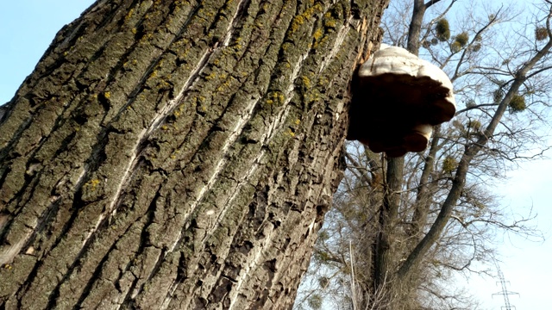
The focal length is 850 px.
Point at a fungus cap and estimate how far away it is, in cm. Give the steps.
Location: (398, 102)
Edges: (369, 146), (426, 61)
Span in pixels = √((426 − 369)² + (146 − 61)²) = 102 px
True span ≈ 21.0 cm
Distance from the camera = focal length × true span / span in pixels = 850 × 21.0 / 102 = 175.0 cm
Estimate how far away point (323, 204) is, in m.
1.435
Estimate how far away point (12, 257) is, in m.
1.213
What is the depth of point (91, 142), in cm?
128.6
